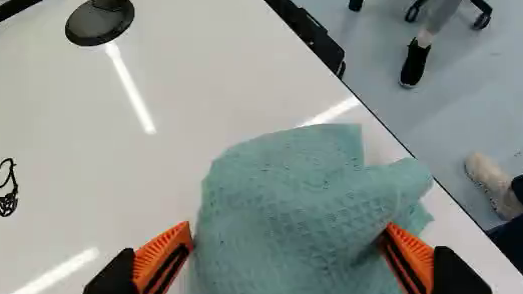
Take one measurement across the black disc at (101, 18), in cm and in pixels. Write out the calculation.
Physical span ≈ 9.1 cm
Opposite edges: (69, 40), (129, 0)
Span in the image = sqrt((129 - 69)^2 + (40 - 0)^2) = 72 px
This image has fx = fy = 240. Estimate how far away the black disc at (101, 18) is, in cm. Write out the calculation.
Distance from the camera = focal length * physical span / span in the image = 240 * 9.1 / 72 = 30.3 cm
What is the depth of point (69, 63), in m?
0.279
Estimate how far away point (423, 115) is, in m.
1.134
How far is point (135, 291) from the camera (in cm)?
11.2
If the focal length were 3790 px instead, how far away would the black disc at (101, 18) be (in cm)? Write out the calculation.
Distance from the camera = focal length * physical span / span in the image = 3790 * 9.1 / 72 = 479.0 cm
